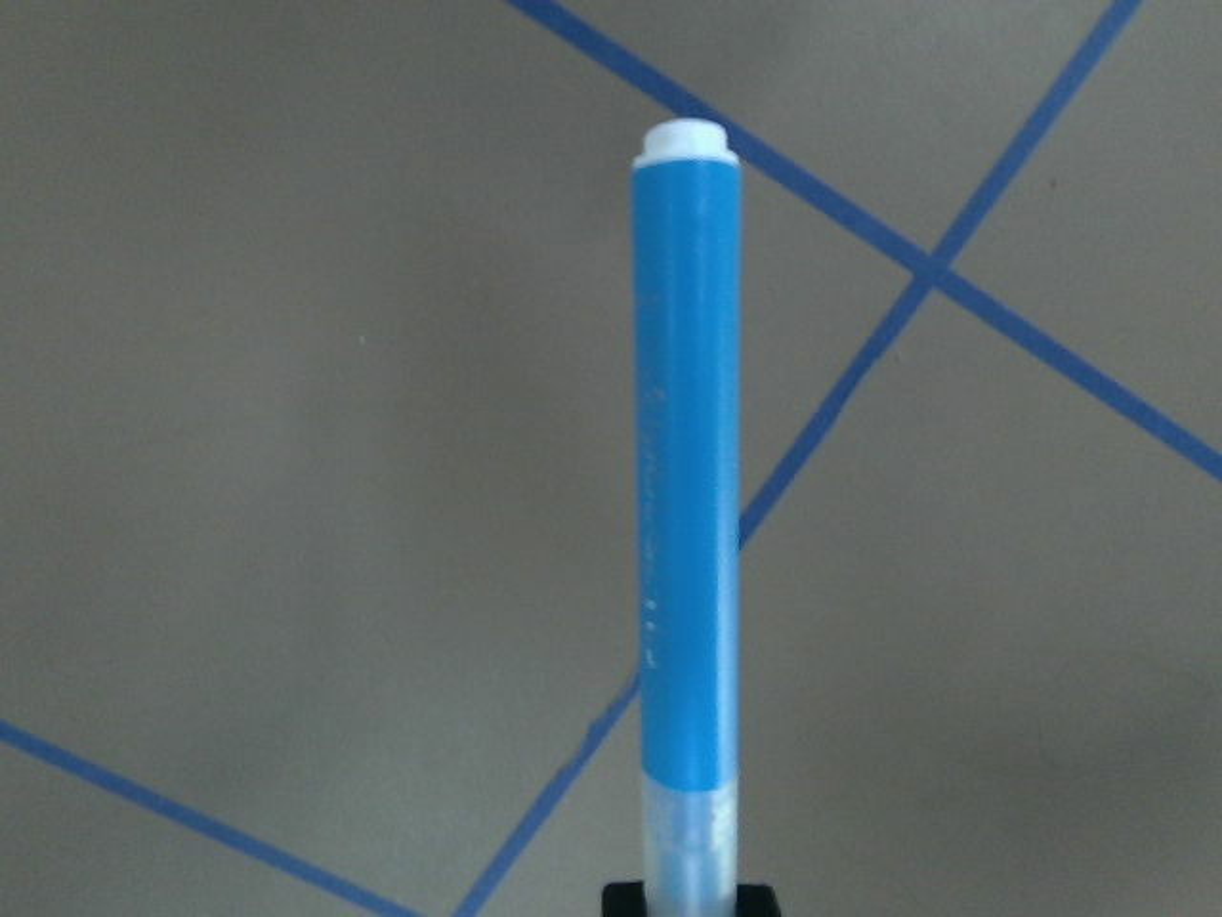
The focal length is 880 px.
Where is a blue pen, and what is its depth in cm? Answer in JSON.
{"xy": [684, 172], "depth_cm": 11.6}
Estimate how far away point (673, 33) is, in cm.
34.2
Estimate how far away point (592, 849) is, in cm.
43.1
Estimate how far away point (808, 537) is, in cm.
39.7
